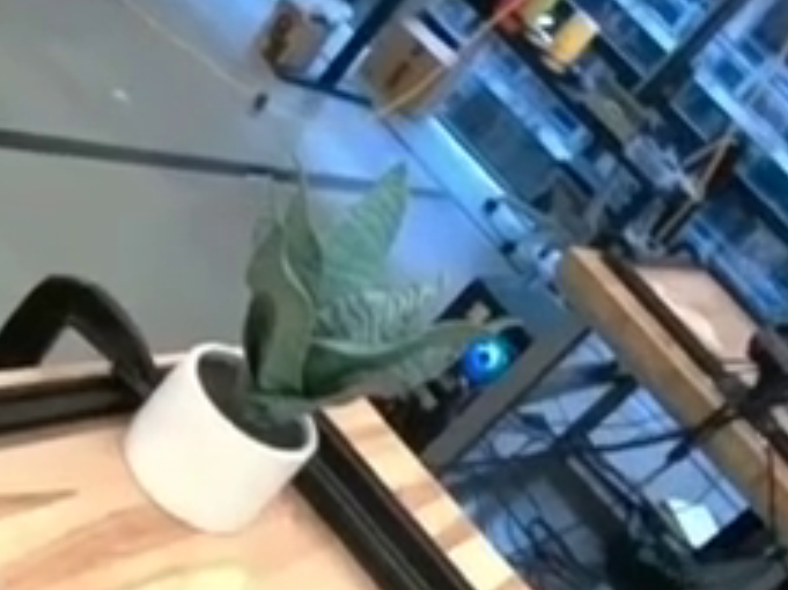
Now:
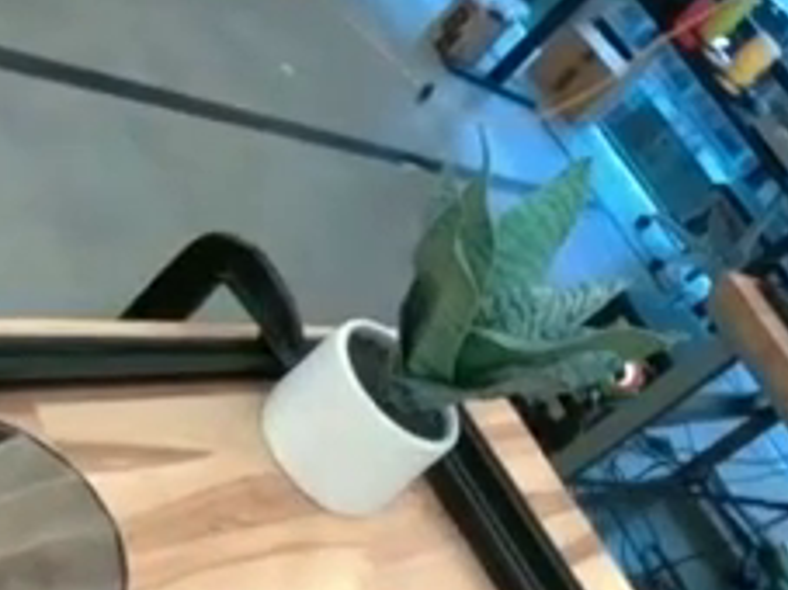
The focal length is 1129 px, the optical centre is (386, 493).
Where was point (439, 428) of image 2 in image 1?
[298, 438]
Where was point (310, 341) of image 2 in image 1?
[162, 370]
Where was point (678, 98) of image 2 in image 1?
[512, 81]
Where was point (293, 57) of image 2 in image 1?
[122, 81]
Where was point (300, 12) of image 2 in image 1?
[124, 35]
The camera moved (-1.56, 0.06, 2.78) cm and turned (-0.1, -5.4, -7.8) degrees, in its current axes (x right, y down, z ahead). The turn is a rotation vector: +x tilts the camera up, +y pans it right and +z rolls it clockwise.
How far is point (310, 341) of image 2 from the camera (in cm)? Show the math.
In image 1: (162, 370)
Lens distortion: small
With the camera's turn undone = (162, 370) rotated by (0.1, 5.4, 7.8) degrees = (289, 348)
Parallax in x = 289 - 310 = -21 px
Pixels from centre = 289 - 386 = -97 px
Depth = (focal length · move right - pixels from centre · move ahead) / parallax = (1129 · (-1.56) - (-97) · 2.78) / (-21) = (-1761.24 - (-269.66)) / (-21) = -1491.58 / (-21) = 71.0 cm
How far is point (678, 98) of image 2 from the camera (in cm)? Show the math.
In image 1: (512, 81)
Lens distortion: small
With the camera's turn undone = (512, 81) rotated by (0.1, 5.4, 7.8) degrees = (677, 100)
Parallax in y = 100 - 98 = 2 px, too small to triangulate
Estimated depth ≈ 459.3 cm
